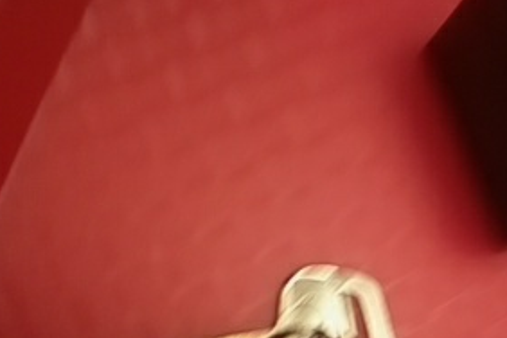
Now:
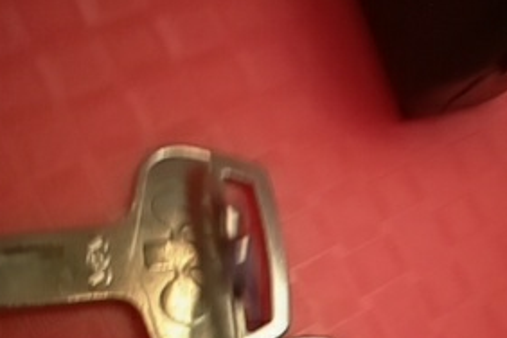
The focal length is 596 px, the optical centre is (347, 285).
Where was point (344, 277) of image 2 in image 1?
out of view
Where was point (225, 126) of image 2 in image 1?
[372, 260]
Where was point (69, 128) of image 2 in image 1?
[264, 268]
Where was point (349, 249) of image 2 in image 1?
out of view
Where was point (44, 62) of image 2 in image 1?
[245, 219]
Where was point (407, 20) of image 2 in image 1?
out of view
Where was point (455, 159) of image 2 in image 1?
out of view
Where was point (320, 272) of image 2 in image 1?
out of view
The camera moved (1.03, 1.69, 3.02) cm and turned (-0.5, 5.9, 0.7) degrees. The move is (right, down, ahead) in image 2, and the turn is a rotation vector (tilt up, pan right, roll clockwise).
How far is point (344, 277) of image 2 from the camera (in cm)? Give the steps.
In image 1: out of view, so can't triangulate
Estimated depth ~ 8.8 cm
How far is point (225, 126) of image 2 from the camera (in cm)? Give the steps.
In image 1: (372, 260)
Lens distortion: small
Corrected for the turn = (372, 260) rotated by (0.5, -5.9, -0.7) degrees = (310, 255)
Disparity in y = 255 - 126 = 129 px
Pixels from centre = 255 - 285 = -30 px
Depth = (focal length * move down - pixels from centre * move ahead) / disparity = (596 * 1.69 - (-30) * 3.02) / 129 = (1007.24 - (-90.6)) / 129 = 1097.84 / 129 = 8.5 cm
